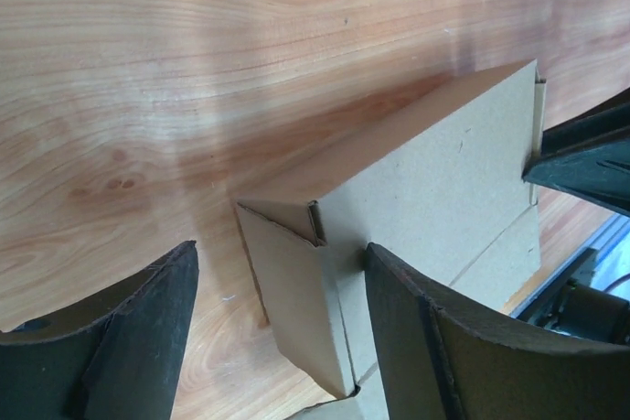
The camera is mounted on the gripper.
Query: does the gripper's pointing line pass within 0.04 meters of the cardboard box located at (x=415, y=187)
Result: No.
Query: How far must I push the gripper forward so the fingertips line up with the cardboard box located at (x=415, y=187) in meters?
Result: 0.028 meters.
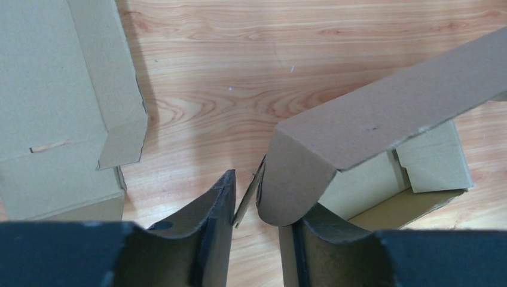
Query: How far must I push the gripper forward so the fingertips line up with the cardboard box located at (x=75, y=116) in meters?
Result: 0.071 meters.
